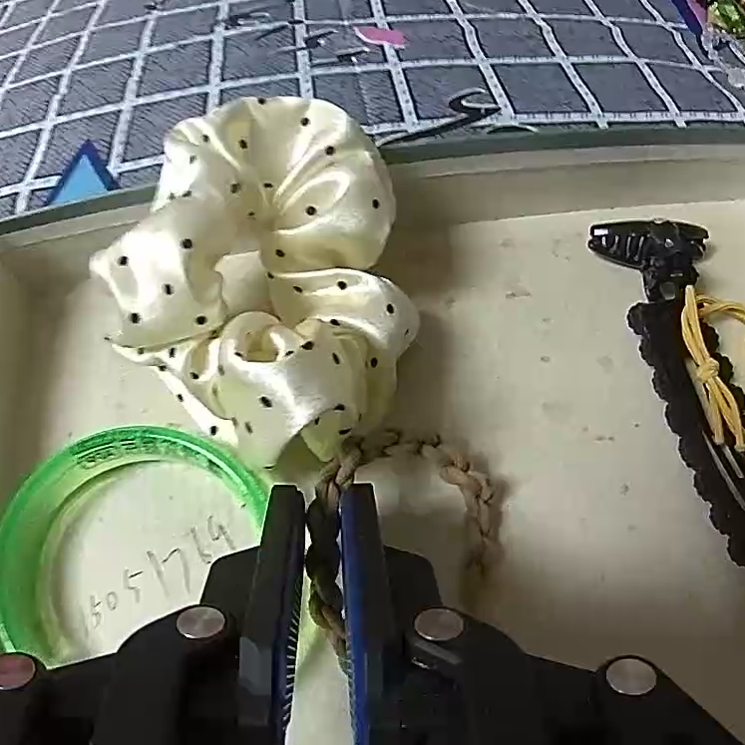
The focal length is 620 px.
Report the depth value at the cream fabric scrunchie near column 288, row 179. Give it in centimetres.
14.9 centimetres
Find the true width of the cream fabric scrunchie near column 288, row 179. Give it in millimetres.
62 millimetres
